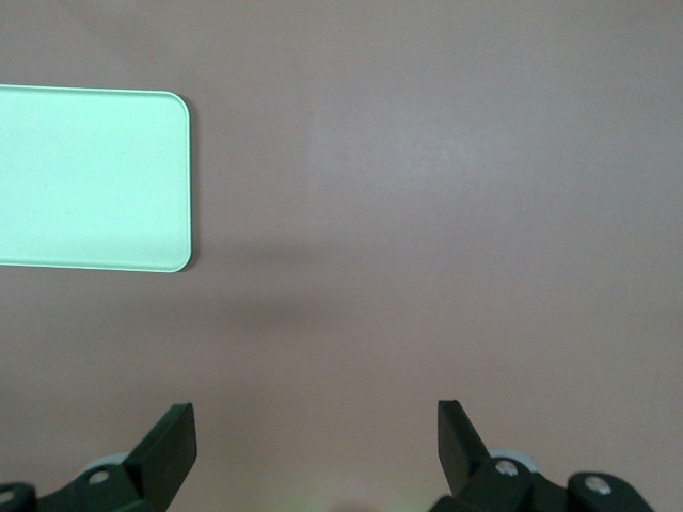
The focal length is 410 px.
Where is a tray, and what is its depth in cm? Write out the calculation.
Location: (96, 159)
Opposite edges: (95, 90), (95, 268)
Size in the image = 268 - 90 = 178 px
True size: about 26.5 cm
Distance from the camera = focal length * true size / size in the image = 410 * 26.5 / 178 = 61.0 cm
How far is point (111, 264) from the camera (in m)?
0.635
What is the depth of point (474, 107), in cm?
59.1
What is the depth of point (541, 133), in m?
0.595
